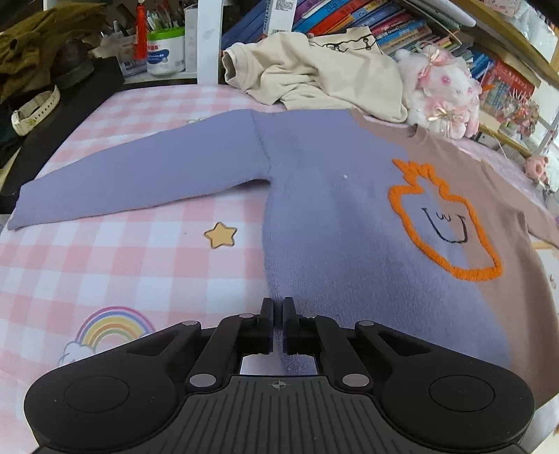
(1) Find the distance between the surface at [172, 314] and the camera. Measure in centimeters. Round it. Answer in JSON.
Solution: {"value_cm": 16}
(2) The crumpled cream garment seen at [314, 70] is how far from the surface at [209, 176], in centimeters? Round it. Answer in JSON.
Solution: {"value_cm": 27}
(3) Estimate the true distance between the surface at [203, 134] and the surface at [213, 258]. Measure in centimeters. Round it. Answer in JSON.
Solution: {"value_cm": 16}
(4) What is the distance between the camera and the crumpled cream garment seen at [314, 70], in centimeters? Round it. Answer in JSON.
Solution: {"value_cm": 35}
(5) what depth is the surface at [203, 134] at
Measure in centimeters. Round it. Answer in JSON.
Solution: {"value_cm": 27}
(6) depth from camera for the surface at [417, 128]
Measure in centimeters. Round it. Answer in JSON.
Solution: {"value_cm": 37}
